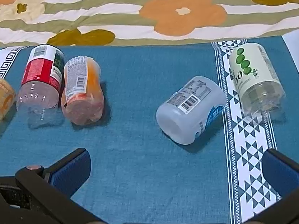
How long would the green-dotted cup at pixel (256, 79) be if I held it up to a ruler?
[1] 8cm
[2] 11cm
[2] 11cm
Camera-to-green-dotted cup at pixel (256, 79) range?
[1] 34cm
[2] 51cm
[1] 34cm
How distant is the white cup at pixel (190, 109) from the teal cloth at pixel (134, 165)?
[1] 10cm
[2] 21cm
[3] 5cm
[4] 2cm
[1] 10cm
Find the distance between the teal cloth at pixel (134, 165) and the camera.
[1] 10cm
[2] 6cm
[3] 32cm
[4] 18cm
[3] 32cm
